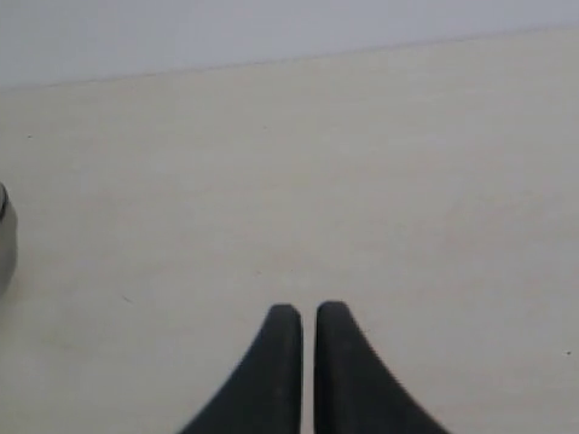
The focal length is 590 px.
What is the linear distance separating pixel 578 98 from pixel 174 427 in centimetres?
44.5

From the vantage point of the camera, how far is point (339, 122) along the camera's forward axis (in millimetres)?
537

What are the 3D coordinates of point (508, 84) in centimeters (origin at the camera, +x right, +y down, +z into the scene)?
(21.2, -12.9, 56.8)

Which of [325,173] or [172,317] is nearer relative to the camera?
[172,317]

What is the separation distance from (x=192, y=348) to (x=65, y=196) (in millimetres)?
204

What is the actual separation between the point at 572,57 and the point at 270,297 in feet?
1.44

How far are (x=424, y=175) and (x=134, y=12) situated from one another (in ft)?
1.19

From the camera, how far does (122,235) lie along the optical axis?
0.43 m

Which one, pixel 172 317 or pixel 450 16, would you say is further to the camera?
pixel 450 16

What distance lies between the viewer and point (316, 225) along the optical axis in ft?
1.38

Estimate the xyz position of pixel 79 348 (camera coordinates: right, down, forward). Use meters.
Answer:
(-0.120, 0.075, 0.350)

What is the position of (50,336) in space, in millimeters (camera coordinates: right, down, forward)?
(-140, 70, 360)

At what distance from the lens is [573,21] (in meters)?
0.65

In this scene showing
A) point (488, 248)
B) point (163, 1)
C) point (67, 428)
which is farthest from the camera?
point (163, 1)

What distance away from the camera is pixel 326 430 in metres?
0.08

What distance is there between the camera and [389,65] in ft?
2.06

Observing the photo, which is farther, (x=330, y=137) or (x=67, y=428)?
(x=330, y=137)

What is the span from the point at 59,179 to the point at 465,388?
36.0 cm

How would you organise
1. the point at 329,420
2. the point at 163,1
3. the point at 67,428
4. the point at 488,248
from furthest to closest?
1. the point at 163,1
2. the point at 488,248
3. the point at 67,428
4. the point at 329,420

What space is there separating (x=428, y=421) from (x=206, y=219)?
369 millimetres

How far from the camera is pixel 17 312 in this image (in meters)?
0.38

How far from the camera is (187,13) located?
24.64 inches

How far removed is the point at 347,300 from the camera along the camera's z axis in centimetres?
35.8
